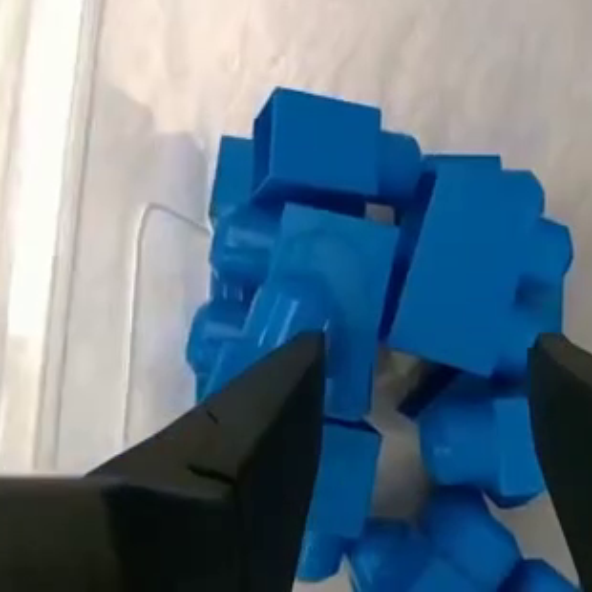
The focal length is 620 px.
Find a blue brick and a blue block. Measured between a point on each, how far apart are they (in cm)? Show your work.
Blue brick: at (350, 451), depth ≈ 22.5 cm
Blue block: at (329, 159), depth ≈ 19.9 cm
Gap across the image ≈ 10.3 cm
Depth gap = 22.5 - 19.9 = 2.6 cm
Straight-line distance = √(gap across the image² + depth gap²) = √(10.3² + 2.6²) = 10.6 cm
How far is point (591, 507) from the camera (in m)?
0.079
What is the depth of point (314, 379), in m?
0.095
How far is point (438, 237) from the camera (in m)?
0.203
